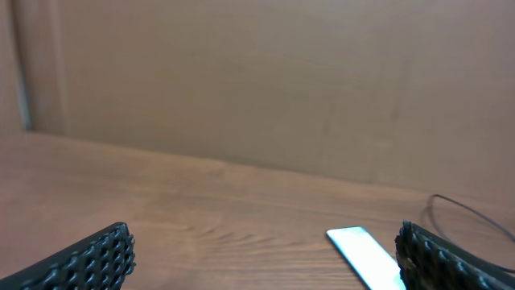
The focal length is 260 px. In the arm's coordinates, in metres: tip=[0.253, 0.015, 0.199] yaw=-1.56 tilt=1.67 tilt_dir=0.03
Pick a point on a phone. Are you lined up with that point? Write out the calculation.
Phone: at (374, 265)
Going straight down, the gripper lands: below the image
Error right in the image ≈ 0.208 m
Error up in the image ≈ 0.218 m
Image right, in the arm's axes = (cos(yaw), sin(yaw)) = (cos(-1.56), sin(-1.56)) = (0.011, -1.000)
Image up, in the arm's axes = (-sin(yaw), cos(yaw)) = (1.000, 0.011)
Move = error right × image right + error up × image up = 0.208 × (0.011, -1.000) + 0.218 × (1.000, 0.011) = (0.220, -0.206) m
Target = tip + move = (0.253, 0.015) + (0.220, -0.206) = (0.473, -0.191) m
Length of the move = √(0.220² + (-0.206)²) = 0.301 m
Lined up (within 0.02 m)? 0.301 ≥ 0.02, so no
